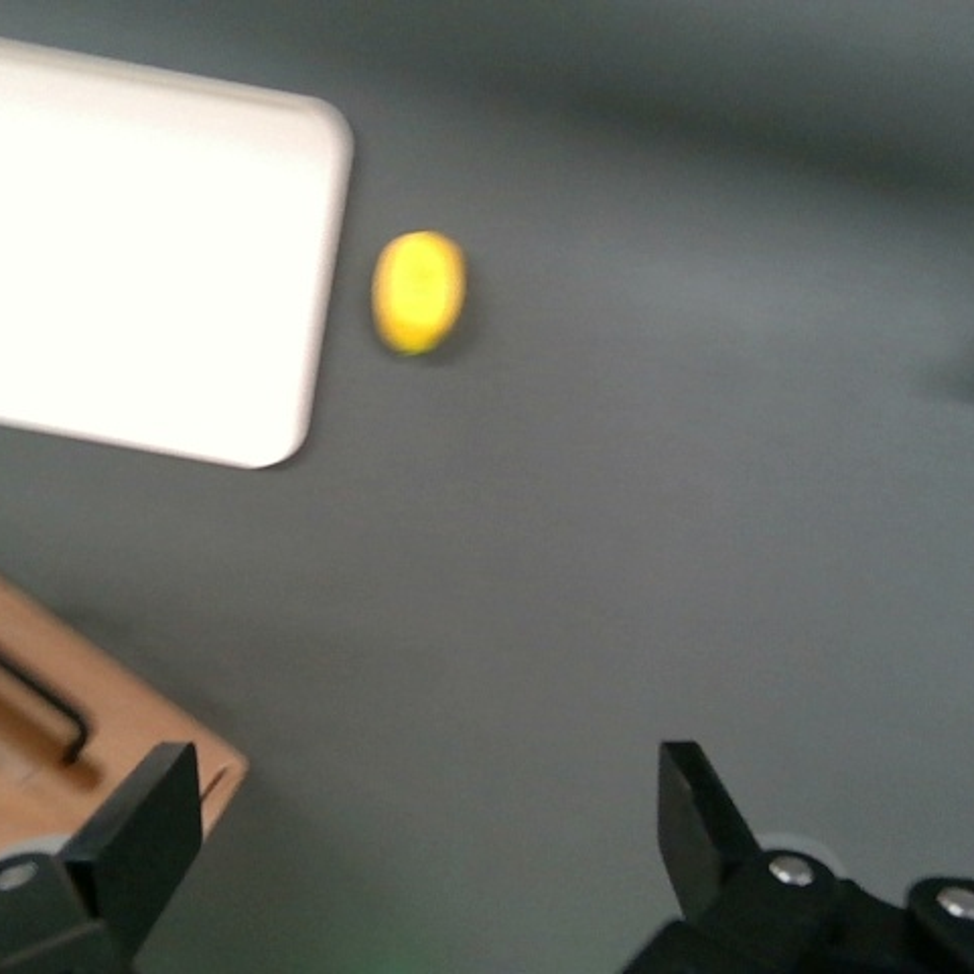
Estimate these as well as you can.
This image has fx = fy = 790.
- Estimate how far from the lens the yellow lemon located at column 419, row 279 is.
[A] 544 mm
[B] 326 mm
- A
